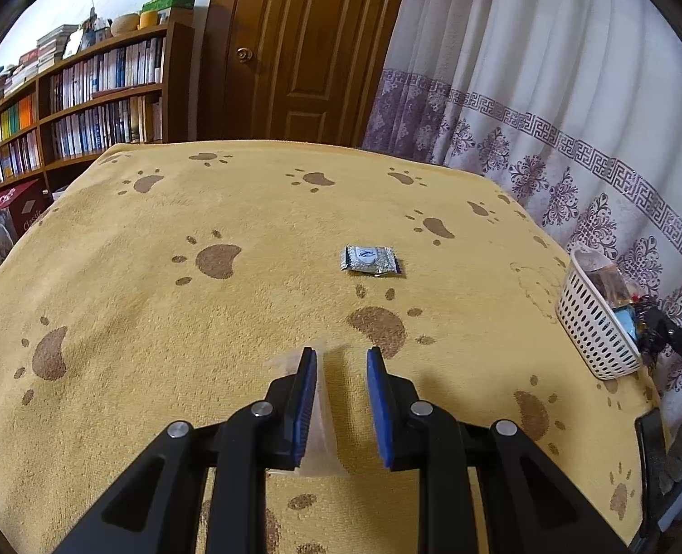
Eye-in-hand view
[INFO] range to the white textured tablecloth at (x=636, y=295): white textured tablecloth not found
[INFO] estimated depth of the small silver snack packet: 23.0 centimeters
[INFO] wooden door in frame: yes
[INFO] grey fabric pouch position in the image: not found
